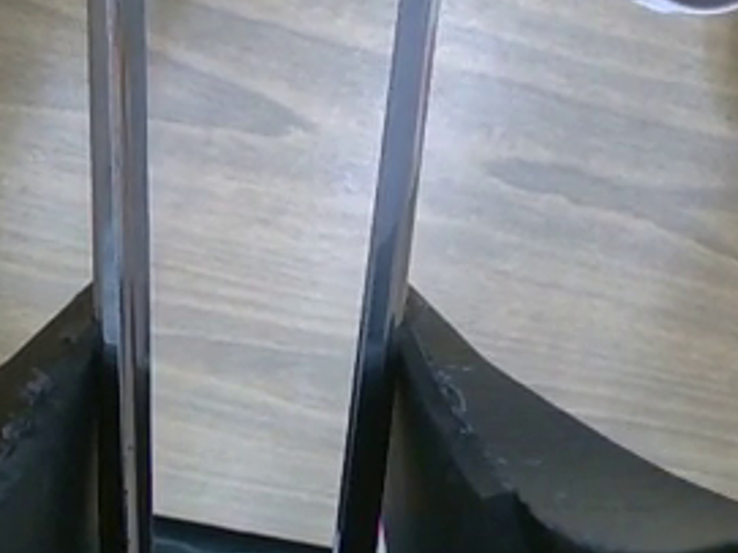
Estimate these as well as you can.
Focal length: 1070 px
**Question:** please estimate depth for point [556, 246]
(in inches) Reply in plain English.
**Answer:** Estimated at 11.9 inches.

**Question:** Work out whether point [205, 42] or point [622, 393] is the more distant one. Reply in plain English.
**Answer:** My answer is point [622, 393].

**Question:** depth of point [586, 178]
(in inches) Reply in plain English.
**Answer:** 11.6 inches or so.

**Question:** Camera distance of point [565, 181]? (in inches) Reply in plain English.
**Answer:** Maybe 11.5 inches.

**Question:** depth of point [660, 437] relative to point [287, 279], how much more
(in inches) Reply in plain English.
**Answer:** 2.5 inches.

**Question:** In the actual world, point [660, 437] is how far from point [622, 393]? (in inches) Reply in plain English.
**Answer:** Roughly 1.0 inches.

